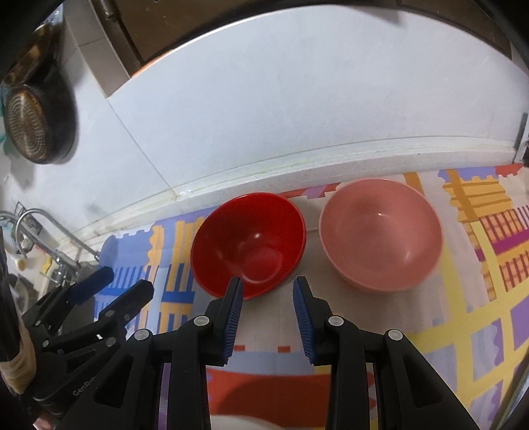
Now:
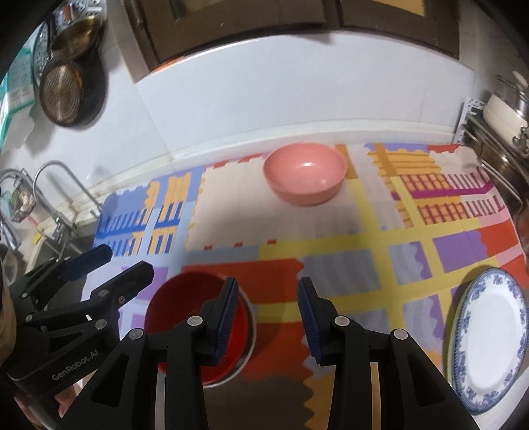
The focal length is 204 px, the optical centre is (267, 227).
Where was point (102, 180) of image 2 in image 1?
[98, 218]
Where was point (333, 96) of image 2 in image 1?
[405, 103]
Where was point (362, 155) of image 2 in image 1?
[438, 190]
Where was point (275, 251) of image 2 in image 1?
hidden
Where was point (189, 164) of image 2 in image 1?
[200, 203]
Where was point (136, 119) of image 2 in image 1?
[120, 147]
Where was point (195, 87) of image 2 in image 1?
[195, 93]
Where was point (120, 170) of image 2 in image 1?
[115, 209]
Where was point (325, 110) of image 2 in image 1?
[392, 125]
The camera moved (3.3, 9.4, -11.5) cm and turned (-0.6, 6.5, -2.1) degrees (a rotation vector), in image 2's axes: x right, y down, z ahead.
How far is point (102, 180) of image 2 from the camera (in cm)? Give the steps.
In image 1: (98, 218)
Lens distortion: too large to triangulate
Estimated depth ~ 42.4 cm
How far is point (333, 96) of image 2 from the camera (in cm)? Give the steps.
In image 1: (405, 103)
Lens distortion: too large to triangulate
Estimated depth ~ 30.8 cm
